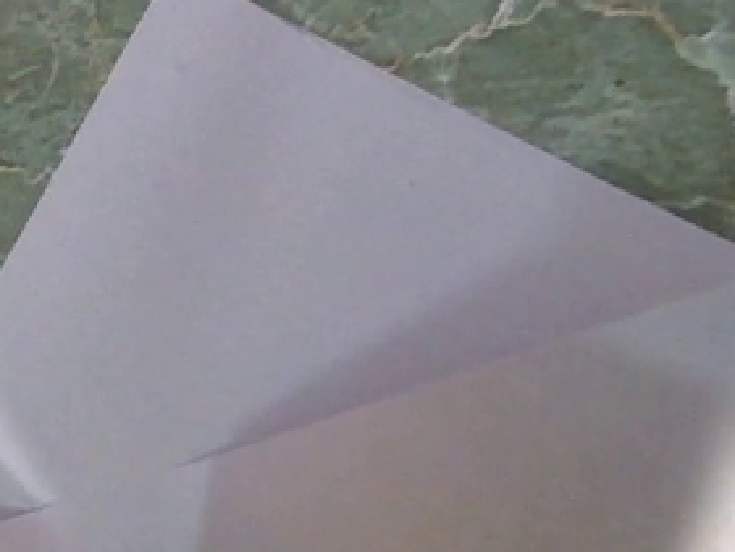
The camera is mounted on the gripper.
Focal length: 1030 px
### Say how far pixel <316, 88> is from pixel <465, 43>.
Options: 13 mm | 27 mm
13 mm

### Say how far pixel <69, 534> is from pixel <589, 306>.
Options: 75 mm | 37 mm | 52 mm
52 mm

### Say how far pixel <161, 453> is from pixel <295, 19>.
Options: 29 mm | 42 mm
42 mm

